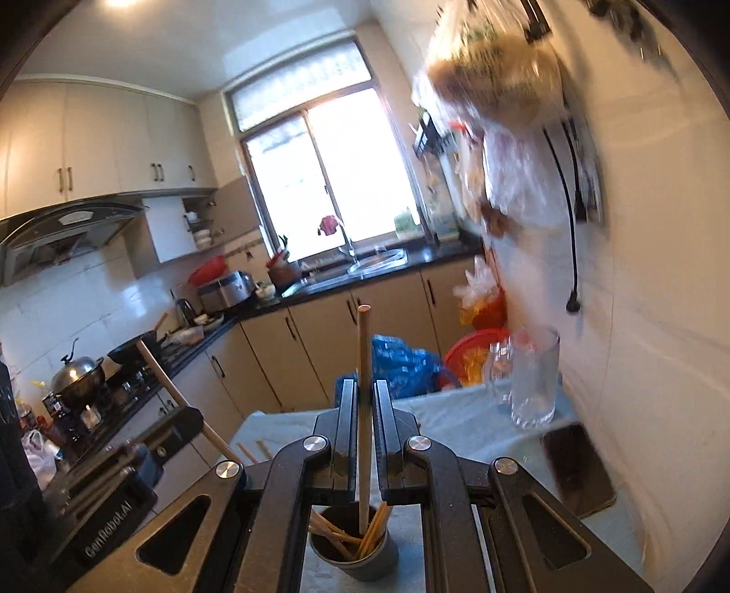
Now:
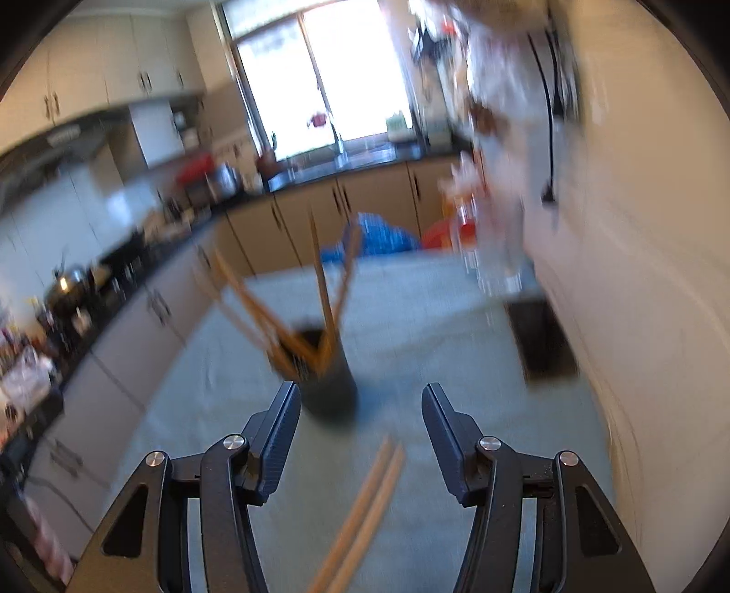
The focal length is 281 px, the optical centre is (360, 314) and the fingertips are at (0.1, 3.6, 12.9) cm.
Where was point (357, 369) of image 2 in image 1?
[396, 528]
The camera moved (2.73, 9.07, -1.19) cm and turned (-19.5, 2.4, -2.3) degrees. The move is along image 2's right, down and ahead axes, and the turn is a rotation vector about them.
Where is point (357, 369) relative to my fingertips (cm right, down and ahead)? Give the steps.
Same point in image 1: (396, 528)
Lens distortion: too large to triangulate
Depth ~ 38.4 cm
Right of the camera = (x - centre x) * depth / focal length = (357 - 360) * 38.4 / 281 = -0.4 cm
Down from the camera = (y - centre y) * depth / focal length = (369 - 314) * 38.4 / 281 = 7.5 cm
From the fingertips = (right, down, depth) - fingertips = (-0.4, 7.5, 38.4) - (0.1, 3.6, 12.9) = (-0.5, 3.9, 25.5) cm
Would closing now pinch that exact spot? no
